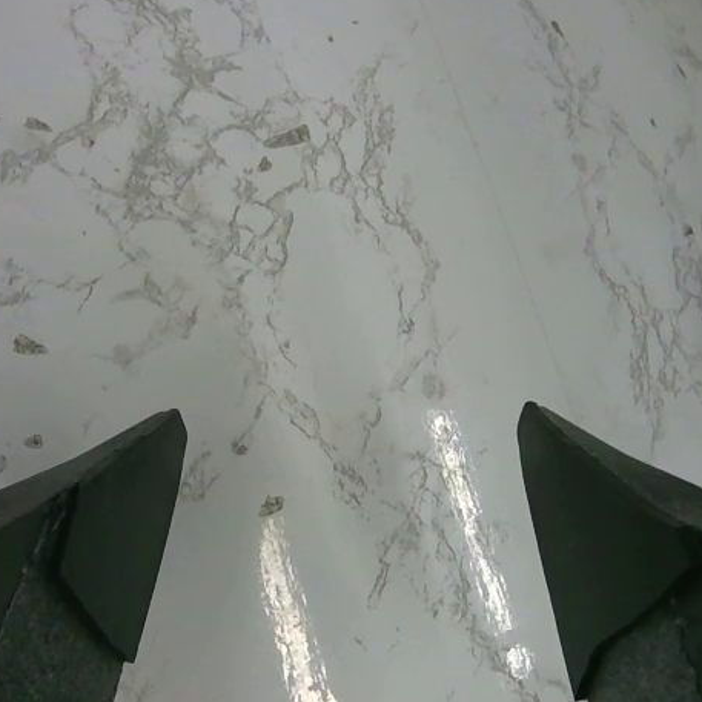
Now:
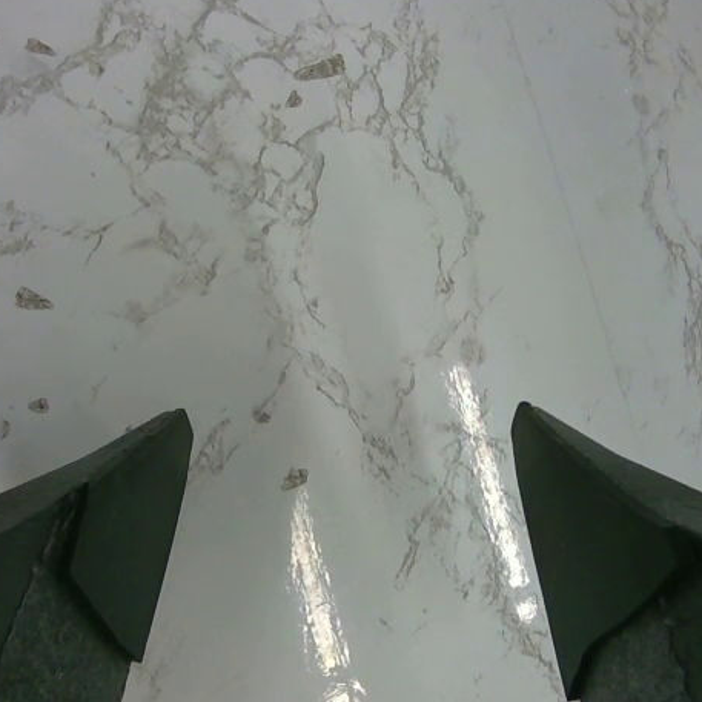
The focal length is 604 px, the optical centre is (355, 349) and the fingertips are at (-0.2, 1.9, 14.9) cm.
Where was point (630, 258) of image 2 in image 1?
[576, 298]
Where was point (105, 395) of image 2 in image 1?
[95, 431]
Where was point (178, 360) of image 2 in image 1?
[162, 398]
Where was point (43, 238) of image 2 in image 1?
[39, 291]
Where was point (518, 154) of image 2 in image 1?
[469, 208]
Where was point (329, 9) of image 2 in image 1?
[295, 87]
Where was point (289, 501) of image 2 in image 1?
[266, 527]
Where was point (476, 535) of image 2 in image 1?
[444, 556]
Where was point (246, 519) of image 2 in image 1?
[226, 544]
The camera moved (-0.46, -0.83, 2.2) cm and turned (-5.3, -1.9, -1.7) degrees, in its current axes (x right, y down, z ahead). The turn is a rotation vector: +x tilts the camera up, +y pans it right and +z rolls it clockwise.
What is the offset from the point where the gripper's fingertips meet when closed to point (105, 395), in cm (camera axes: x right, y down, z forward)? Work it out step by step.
In image 1: (95, 431)
Lens distortion: small
Corrected for the turn = (95, 431) rotated by (5.3, 1.9, 1.7) degrees = (119, 367)
Shift in y = 367 − 395 = -28 px
Pixels from centre = 367 − 349 = 18 px
Depth = (focal length × move down − pixels from centre × move ahead) / shift = (604 × (-0.83) − 18 × 2.2) / (-28) = (-501.32 − 39.6) / (-28) = -540.92 / (-28) = 19.3 cm
Right of the camera = (x − centre x) × depth / focal length = (105 − 355) × 19.3 / 604 = -8.0 cm
Down from the camera = (y − centre y) × depth / focal length = (395 − 349) × 19.3 / 604 = 1.5 cm
From the fingertips = (right, down, depth) − fingertips = (-8.0, 1.5, 19.3) − (-0.2, 1.9, 14.9) = (-7.8, -0.4, 4.4) cm
Between the fingers? no
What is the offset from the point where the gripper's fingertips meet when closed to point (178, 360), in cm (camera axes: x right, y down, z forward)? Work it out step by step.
In image 1: (162, 398)
Lens distortion: small
Corrected for the turn = (162, 398) rotated by (5.3, 1.9, 1.7) degrees = (184, 336)
Shift in y = 336 − 360 = -24 px
Pixels from centre = 336 − 349 = -13 px
Depth = (focal length × move down − pixels from centre × move ahead) / shift = (604 × (-0.83) − (-13) × 2.2) / (-24) = (-501.32 − (-28.6)) / (-24) = -472.72 / (-24) = 19.7 cm
Right of the camera = (x − centre x) × depth / focal length = (178 − 355) × 19.7 / 604 = -5.8 cm
Down from the camera = (y − centre y) × depth / focal length = (360 − 349) × 19.7 / 604 = 0.4 cm
From the fingertips = (right, down, depth) − fingertips = (-5.8, 0.4, 19.7) − (-0.2, 1.9, 14.9) = (-5.6, -1.5, 4.8) cm
Between the fingers? no
